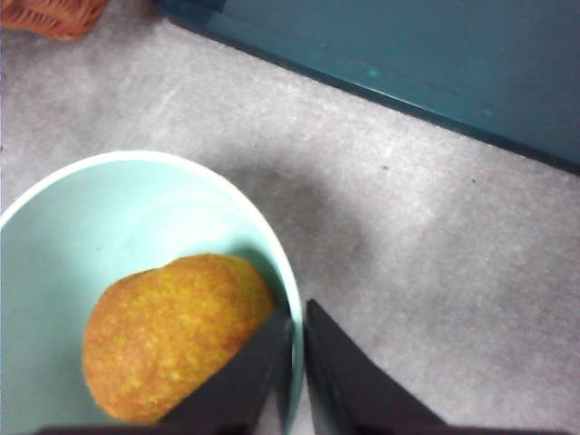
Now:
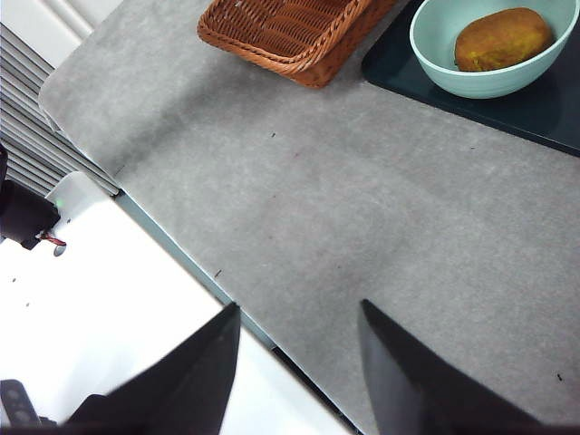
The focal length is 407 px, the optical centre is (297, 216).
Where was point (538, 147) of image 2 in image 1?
[511, 159]
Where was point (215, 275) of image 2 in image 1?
out of view
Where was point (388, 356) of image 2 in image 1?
on the gripper
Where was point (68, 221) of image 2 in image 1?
out of view
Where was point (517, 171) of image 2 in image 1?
[478, 217]
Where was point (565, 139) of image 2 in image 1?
[565, 142]
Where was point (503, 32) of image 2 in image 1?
out of view
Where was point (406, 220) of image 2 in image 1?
hidden
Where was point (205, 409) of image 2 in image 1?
on the gripper
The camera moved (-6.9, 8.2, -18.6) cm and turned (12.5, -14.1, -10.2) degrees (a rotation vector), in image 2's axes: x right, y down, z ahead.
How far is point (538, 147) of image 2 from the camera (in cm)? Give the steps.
Same point in image 1: (511, 159)
Lens distortion: small
Corrected for the turn = (511, 159) rotated by (-12.5, 14.1, 10.2) degrees = (662, 302)
Disparity in y = 302 - 147 = 155 px
Pixels from centre = 302 - 216 = 86 px
Depth = (focal length * move down - pixels from centre * move ahead) / disparity = (407 * 8.2 - 86 * (-18.6)) / 155 = (3337.4 - (-1599.6)) / 155 = 4937 / 155 = 31.9 cm
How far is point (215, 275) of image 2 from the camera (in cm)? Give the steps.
Same point in image 1: out of view, so can't triangulate
Depth ≈ 38.2 cm
